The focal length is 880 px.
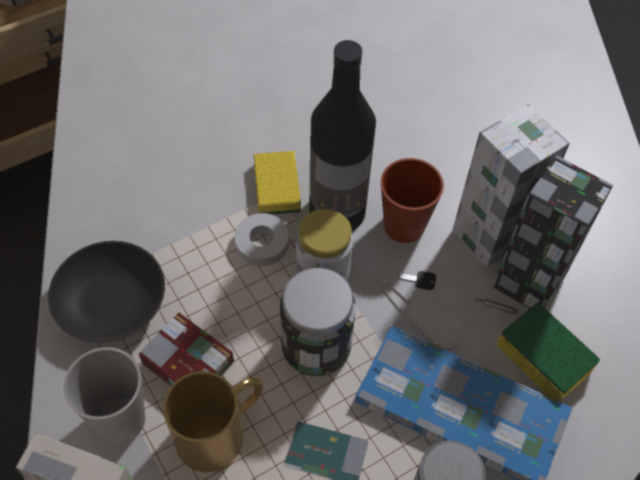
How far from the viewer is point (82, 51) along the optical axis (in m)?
1.313

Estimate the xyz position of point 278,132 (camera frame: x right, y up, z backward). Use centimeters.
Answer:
(-5.8, 15.1, -124.0)

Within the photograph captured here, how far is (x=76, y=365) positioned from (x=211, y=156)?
39.2cm

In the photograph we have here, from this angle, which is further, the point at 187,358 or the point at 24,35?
the point at 24,35

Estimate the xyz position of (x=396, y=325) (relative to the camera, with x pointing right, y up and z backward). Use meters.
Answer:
(0.094, -0.105, -1.085)

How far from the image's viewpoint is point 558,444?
988 millimetres

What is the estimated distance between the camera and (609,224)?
1170 mm

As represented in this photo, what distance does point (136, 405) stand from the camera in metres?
0.930

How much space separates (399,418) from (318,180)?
29.8 cm

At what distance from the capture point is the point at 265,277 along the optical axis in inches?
43.96

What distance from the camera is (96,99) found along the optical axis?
1265 mm

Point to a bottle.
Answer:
[342,141]

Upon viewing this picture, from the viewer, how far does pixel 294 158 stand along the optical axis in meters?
1.186

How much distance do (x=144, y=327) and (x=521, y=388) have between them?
0.457m

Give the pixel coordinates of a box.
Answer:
(184,351)

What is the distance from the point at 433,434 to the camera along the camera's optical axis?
99.6 cm

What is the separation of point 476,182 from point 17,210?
1176 millimetres

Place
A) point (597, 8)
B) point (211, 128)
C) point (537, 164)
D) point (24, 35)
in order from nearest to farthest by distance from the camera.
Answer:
1. point (537, 164)
2. point (211, 128)
3. point (24, 35)
4. point (597, 8)

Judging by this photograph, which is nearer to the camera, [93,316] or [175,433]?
[175,433]
